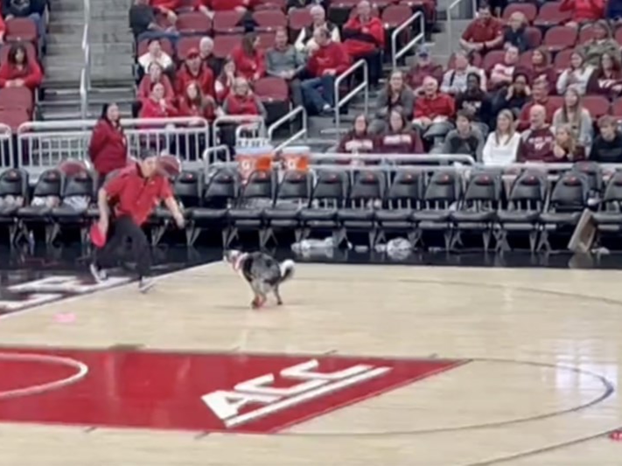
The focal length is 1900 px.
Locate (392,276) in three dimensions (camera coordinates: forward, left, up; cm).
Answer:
(1841, -79, -42)

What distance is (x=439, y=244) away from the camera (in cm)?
2082

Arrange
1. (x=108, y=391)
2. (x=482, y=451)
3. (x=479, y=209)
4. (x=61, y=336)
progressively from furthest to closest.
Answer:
(x=479, y=209) → (x=61, y=336) → (x=108, y=391) → (x=482, y=451)

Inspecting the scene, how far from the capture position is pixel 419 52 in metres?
24.1

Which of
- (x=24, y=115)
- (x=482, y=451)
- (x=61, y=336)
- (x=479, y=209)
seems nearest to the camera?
(x=482, y=451)

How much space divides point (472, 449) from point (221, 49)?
15080mm

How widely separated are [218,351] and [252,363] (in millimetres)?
625

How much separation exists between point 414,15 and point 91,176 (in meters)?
5.34

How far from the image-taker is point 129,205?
57.7 feet

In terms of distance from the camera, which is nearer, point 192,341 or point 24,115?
point 192,341

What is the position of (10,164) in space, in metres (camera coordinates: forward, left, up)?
(23.42, 3.70, 0.84)

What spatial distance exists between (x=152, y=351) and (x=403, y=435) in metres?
3.72

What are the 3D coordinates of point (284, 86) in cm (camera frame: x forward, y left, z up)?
(2380, 33, 184)

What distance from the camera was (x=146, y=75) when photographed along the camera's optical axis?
23.9 meters

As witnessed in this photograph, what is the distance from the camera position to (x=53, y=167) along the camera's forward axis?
22.8m

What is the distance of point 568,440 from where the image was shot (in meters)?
10.7

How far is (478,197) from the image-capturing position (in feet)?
66.7

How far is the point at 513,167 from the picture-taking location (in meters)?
20.5

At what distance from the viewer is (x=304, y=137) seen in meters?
23.7

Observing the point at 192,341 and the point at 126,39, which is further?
the point at 126,39

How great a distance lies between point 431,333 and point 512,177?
20.0ft

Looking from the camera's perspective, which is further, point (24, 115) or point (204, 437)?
point (24, 115)

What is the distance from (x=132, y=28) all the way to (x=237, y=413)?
15.2 metres
